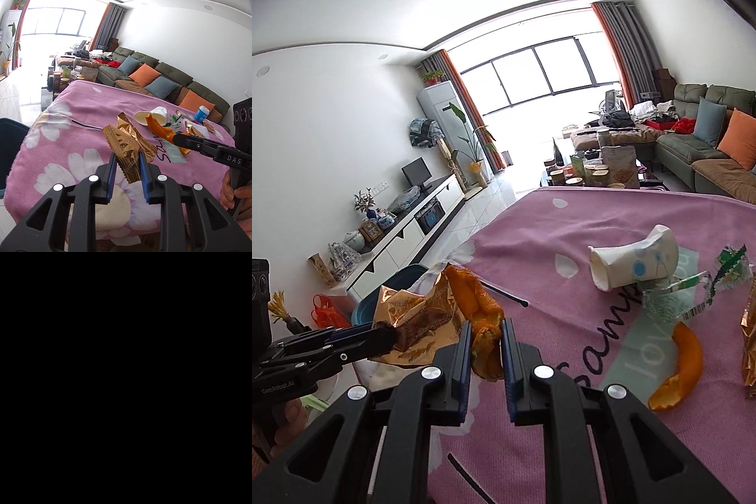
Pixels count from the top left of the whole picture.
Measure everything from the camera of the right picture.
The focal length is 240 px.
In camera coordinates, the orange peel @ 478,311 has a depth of 0.5 feet.
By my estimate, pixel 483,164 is 11.2 feet from the camera.
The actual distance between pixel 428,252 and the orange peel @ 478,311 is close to 7.2 feet.
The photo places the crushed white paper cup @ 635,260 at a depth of 0.5 feet.
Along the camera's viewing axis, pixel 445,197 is 8.7 feet out.
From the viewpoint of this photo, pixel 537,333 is 0.7 feet away.
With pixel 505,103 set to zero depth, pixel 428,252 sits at -7.0 feet.
